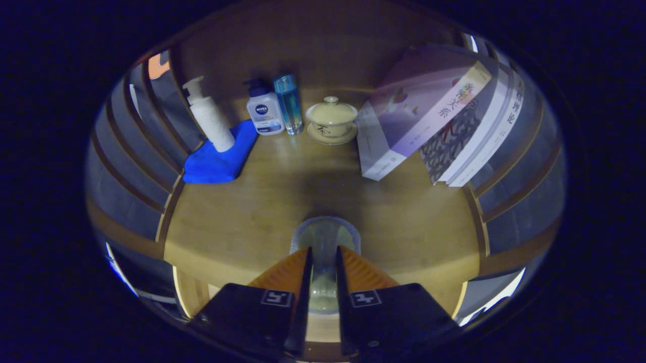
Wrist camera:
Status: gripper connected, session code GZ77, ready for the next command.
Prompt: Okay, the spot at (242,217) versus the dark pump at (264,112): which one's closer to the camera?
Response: the spot at (242,217)

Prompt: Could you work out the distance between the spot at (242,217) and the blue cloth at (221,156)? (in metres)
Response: 0.142 metres

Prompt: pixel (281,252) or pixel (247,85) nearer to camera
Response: pixel (281,252)

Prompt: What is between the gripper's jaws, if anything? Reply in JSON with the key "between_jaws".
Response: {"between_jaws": "a clear, greenish glass-like object"}

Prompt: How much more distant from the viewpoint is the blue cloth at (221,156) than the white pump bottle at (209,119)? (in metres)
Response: 0.045 metres

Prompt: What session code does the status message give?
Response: Session code GZ77

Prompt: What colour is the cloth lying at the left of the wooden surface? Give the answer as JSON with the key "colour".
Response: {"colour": "blue"}

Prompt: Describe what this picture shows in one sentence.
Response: A fisheye view from a gripper shows a wooden surface with bottles, a blue cloth, a lidded bowl on a saucer and some books or boxes, with a clear object between the jaws.

